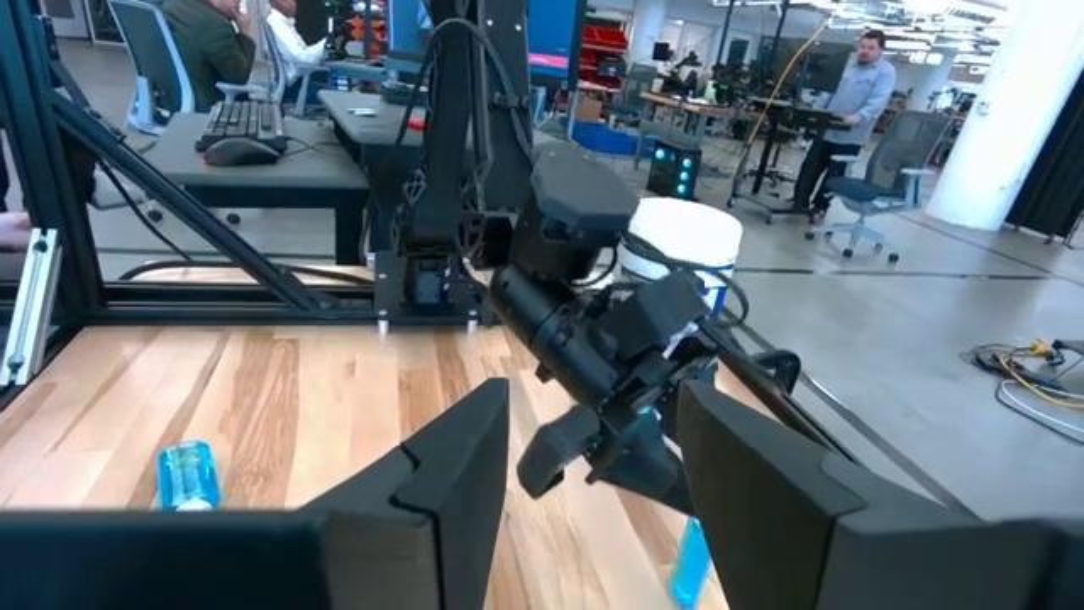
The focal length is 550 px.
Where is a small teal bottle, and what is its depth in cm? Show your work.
Pixel: (190, 492)
Edges: (158, 477), (215, 474)
Size in the image = sqrt((215 - 158)^2 + (477 - 474)^2) = 57 px
Real size: about 3.9 cm
Distance from the camera = focal length * real size / size in the image = 550 * 3.9 / 57 = 37.6 cm
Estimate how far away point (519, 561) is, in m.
0.40
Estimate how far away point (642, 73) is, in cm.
510.4
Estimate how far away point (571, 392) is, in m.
0.35
